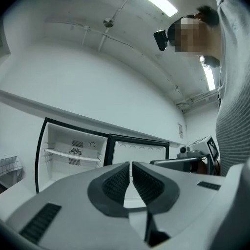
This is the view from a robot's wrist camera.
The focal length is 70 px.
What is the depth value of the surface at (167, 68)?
Approximately 60.7 in.

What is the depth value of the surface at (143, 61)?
Approximately 56.1 in.

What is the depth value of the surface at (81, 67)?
Approximately 37.7 in.

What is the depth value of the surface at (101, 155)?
Approximately 17.9 in.

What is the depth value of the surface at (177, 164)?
Approximately 4.4 in.

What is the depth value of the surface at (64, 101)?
Approximately 30.9 in.

